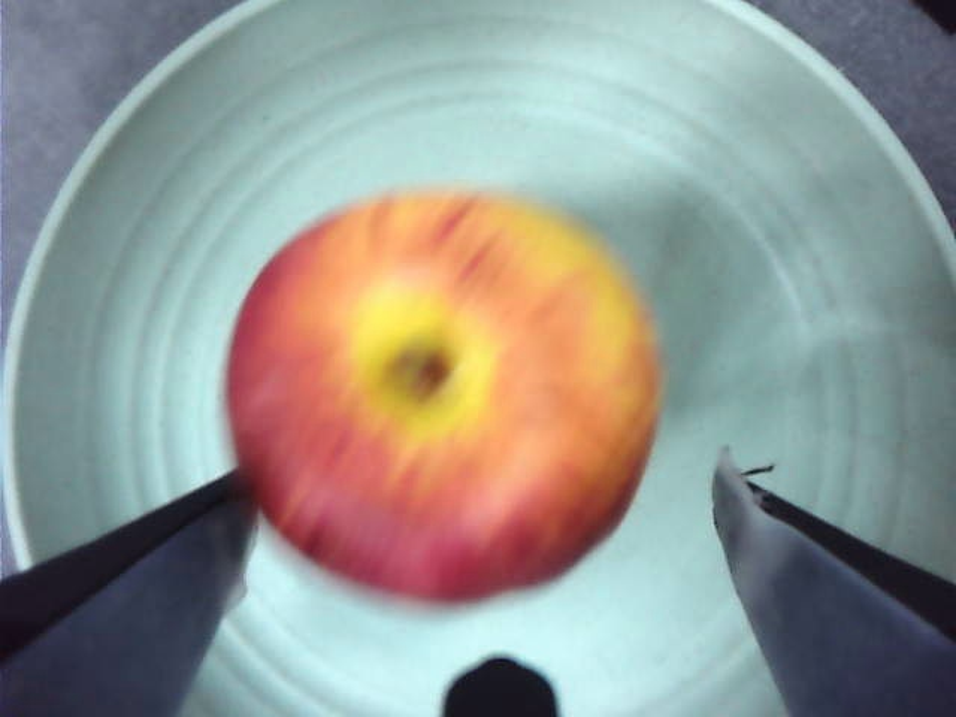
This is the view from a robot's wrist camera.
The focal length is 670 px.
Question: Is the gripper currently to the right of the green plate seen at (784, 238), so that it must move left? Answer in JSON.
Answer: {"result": false}

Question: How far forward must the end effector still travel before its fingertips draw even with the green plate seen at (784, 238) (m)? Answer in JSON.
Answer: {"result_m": 0.03}

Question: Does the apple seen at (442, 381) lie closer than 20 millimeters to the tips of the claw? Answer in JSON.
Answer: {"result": false}

